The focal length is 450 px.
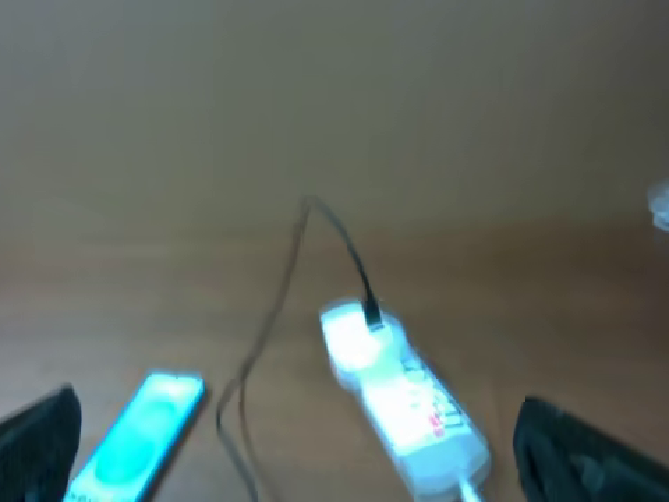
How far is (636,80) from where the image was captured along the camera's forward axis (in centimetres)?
55.8

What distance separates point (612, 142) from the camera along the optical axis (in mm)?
599

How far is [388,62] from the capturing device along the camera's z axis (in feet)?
1.87

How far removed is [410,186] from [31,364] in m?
0.54

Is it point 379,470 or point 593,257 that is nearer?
point 379,470

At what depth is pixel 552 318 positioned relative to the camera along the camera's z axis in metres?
0.48

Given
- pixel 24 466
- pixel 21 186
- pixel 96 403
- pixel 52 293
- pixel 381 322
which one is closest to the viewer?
pixel 24 466

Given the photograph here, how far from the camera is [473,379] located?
1.391 feet

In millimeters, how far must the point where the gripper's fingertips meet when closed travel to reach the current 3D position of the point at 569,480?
50

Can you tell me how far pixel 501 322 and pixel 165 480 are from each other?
0.35 meters

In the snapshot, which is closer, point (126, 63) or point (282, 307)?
point (282, 307)

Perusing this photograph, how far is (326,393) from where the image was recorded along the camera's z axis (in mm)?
425

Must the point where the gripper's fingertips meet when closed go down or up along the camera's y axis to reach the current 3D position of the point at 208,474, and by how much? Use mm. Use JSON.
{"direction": "down", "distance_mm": 149}

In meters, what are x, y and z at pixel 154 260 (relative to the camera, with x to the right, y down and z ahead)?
(-0.281, 0.014, 0.682)

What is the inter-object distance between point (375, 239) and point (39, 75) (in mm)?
538

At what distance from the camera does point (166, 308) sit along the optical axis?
0.57 metres

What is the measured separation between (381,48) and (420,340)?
0.35 meters

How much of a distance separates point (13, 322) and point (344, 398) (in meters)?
0.47

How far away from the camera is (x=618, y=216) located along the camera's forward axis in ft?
2.10

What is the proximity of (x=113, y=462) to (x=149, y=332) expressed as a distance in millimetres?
181

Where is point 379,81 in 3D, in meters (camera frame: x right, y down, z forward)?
(0.057, -0.216, 0.582)

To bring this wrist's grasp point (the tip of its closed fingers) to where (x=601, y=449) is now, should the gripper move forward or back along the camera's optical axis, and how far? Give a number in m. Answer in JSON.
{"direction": "back", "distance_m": 0.022}

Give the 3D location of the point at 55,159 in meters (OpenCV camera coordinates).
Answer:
(-0.446, -0.146, 0.683)

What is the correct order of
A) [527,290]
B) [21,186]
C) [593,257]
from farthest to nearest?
[21,186]
[593,257]
[527,290]

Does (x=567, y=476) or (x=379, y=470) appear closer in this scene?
(x=567, y=476)

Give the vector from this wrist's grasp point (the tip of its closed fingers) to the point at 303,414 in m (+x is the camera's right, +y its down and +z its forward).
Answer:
(-0.021, 0.113, 0.312)

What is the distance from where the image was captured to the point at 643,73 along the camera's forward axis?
0.55 m
